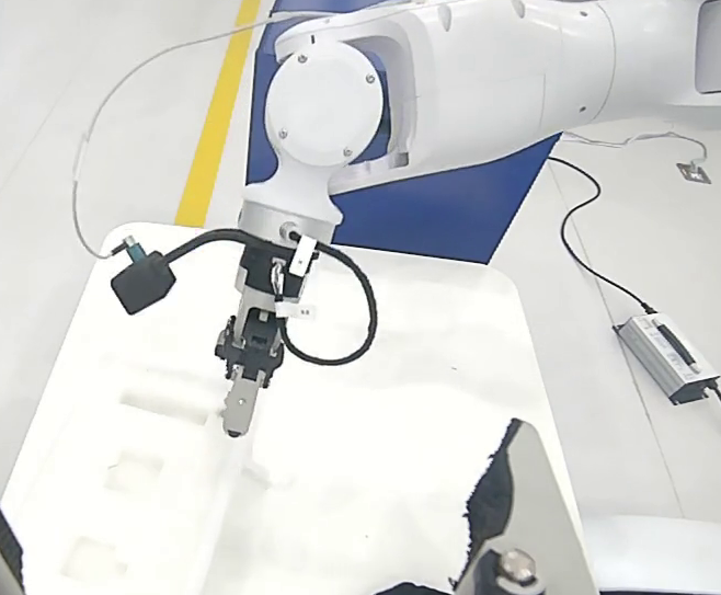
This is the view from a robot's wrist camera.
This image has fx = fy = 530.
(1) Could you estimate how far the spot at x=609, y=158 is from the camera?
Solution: 257.7cm
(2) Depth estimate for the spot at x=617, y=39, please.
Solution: 41.2cm
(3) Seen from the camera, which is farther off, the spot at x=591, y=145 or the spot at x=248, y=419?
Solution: the spot at x=591, y=145
